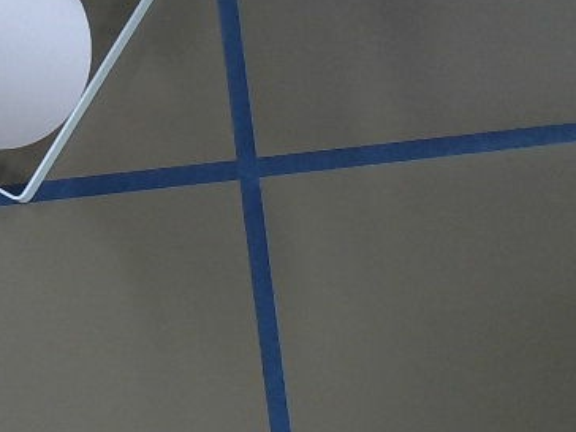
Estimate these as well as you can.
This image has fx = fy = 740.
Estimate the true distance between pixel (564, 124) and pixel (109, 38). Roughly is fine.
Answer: 23 cm
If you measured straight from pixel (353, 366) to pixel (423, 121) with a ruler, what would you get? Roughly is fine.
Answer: 13 cm
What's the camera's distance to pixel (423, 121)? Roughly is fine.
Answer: 38 cm
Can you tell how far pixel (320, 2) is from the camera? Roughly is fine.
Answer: 38 cm
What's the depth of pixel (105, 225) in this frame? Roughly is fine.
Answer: 36 cm
